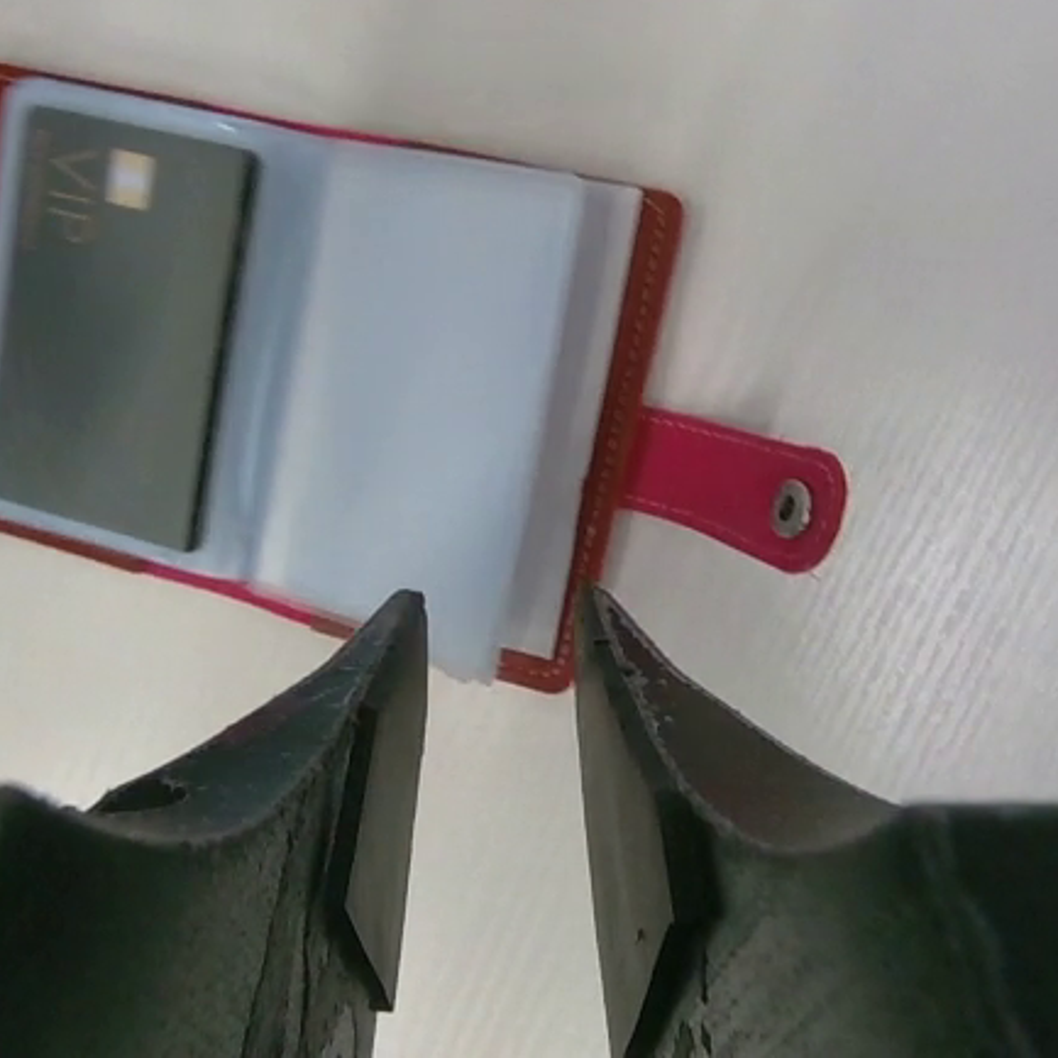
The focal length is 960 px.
If both sat the same distance from one lamp, which of the grey credit card near [130, 213] or the red strap near [734, 485] would cast the smaller shadow?
Answer:
The red strap.
When the grey credit card near [130, 213] is spotted before the red strap near [734, 485] during a straight side-to-side glance across the photo, toward which side, right or left, is the glance moving?
Answer:
Right.
With the grey credit card near [130, 213] in the right hand and the red strap near [734, 485] in the left, each pinched across its width, which hand has the smaller gap between its fingers, right arm or left arm?
Answer:
Left arm.
Suppose the red strap near [734, 485] and the grey credit card near [130, 213] swapped positions. From the camera's view, which side of the red strap near [734, 485] would the grey credit card near [130, 213] sit on, left or right?
Answer:
Right.
Is the card holder near [299, 372]'s pixel x-coordinate less than half the image width?
Answer:
Yes.
Which half of the photo would a careless crop have to discard to lose the part of the card holder near [299, 372], left or right?
Answer:
Left.
